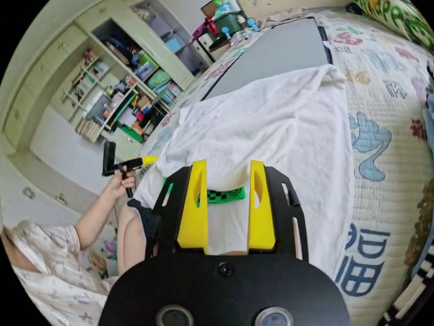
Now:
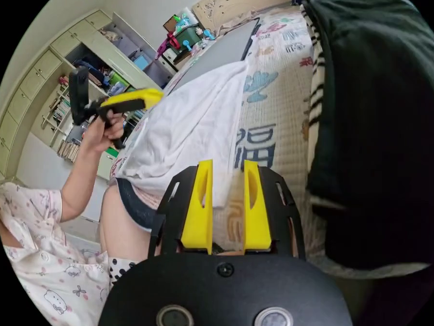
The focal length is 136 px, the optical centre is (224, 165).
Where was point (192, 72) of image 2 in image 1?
[244, 69]
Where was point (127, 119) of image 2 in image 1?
[152, 103]
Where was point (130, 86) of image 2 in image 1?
[159, 69]
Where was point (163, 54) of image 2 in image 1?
[198, 38]
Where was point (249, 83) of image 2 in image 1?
[355, 132]
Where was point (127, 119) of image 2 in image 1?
[153, 103]
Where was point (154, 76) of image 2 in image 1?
[186, 61]
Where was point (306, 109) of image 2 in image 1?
[415, 222]
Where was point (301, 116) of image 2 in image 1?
[410, 230]
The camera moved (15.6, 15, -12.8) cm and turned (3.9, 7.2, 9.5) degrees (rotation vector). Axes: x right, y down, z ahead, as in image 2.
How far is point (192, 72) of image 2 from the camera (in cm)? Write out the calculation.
Same point in image 1: (244, 69)
Lens distortion: too large to triangulate
Depth ≈ 76.1 cm
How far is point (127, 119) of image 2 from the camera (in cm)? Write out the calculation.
Same point in image 1: (153, 103)
Lens distortion: too large to triangulate
Depth ≈ 236.2 cm
